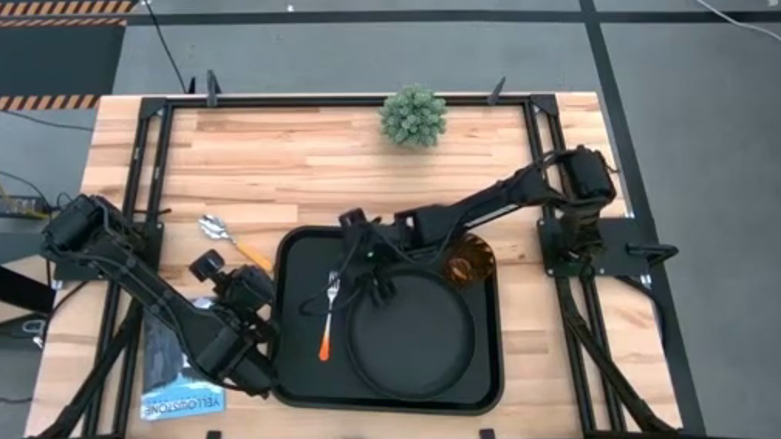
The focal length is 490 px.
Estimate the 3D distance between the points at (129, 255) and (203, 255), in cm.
16.4
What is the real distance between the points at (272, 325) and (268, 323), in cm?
0.8
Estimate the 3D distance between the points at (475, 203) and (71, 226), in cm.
57.1
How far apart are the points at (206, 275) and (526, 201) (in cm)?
50.1
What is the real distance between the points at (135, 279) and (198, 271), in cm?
16.9
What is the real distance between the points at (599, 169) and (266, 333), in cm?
56.4
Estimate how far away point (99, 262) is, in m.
0.610
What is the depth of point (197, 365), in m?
0.619
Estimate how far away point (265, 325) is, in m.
0.801
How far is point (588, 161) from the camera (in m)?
0.692
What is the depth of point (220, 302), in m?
0.754
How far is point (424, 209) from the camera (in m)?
0.815
